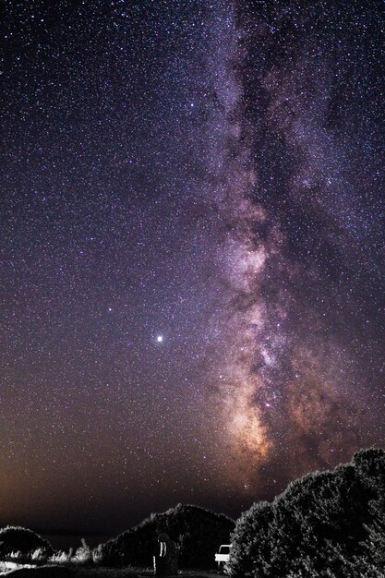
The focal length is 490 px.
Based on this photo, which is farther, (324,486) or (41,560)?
(41,560)

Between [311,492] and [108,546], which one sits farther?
[108,546]

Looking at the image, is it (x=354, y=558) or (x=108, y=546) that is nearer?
(x=354, y=558)

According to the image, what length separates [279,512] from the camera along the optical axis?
1002cm

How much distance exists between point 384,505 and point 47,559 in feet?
40.2

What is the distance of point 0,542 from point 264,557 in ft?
37.0

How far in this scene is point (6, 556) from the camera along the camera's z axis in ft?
54.2

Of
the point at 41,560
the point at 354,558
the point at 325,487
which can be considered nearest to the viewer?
the point at 354,558

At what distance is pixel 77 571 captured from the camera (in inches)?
500

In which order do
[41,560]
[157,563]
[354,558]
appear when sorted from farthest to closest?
1. [41,560]
2. [157,563]
3. [354,558]

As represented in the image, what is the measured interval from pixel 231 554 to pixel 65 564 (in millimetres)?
6903

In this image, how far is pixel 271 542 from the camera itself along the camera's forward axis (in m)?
9.70

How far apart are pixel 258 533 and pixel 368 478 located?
2868 mm

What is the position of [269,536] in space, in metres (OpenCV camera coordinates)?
(1.56, 5.04, 9.96)

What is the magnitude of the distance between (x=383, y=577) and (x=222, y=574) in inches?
284

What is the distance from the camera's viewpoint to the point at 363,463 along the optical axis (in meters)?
9.35

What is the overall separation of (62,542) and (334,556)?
5210 centimetres

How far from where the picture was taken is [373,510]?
8438mm

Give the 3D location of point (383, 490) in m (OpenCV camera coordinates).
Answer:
(3.35, 3.53, 8.58)

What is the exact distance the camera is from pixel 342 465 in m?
9.95

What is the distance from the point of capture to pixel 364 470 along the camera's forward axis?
925 cm

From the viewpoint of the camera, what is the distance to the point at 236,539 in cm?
1081

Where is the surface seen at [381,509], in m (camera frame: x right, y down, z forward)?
(3.18, 3.70, 8.23)
